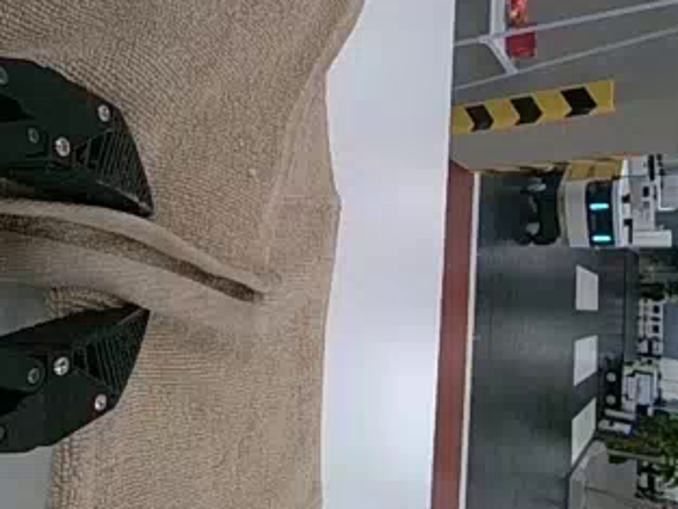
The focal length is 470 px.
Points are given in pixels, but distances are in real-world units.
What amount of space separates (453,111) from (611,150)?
80.5 centimetres

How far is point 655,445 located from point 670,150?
22.370ft

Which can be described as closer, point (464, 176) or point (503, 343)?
point (464, 176)

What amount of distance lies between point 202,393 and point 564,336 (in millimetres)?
5761

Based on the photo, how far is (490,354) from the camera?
3.273 meters

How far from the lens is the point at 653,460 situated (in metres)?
7.151

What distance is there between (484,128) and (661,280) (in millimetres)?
13112

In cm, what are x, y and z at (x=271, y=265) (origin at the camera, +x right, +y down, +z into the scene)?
(-3.8, 0.6, 26.4)

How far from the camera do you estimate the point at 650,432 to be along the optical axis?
24.715 ft

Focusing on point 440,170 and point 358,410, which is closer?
point 358,410

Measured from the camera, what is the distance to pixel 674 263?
12455mm

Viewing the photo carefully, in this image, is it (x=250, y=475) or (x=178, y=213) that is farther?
(x=250, y=475)

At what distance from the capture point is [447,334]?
104.21 inches

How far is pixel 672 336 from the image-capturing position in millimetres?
12441

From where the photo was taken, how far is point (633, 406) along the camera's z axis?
25.793 feet

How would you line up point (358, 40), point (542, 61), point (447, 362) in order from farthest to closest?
point (447, 362) → point (542, 61) → point (358, 40)

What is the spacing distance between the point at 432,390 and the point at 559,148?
2.159 m

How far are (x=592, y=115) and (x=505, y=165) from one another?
0.771 metres

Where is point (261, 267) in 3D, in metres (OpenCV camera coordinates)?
(-0.043, 0.007, 0.252)

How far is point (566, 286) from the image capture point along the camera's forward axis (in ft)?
17.972

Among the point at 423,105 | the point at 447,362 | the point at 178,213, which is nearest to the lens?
the point at 178,213

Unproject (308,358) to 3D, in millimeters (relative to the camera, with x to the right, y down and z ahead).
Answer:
(-19, 65, 292)

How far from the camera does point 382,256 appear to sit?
0.370 m
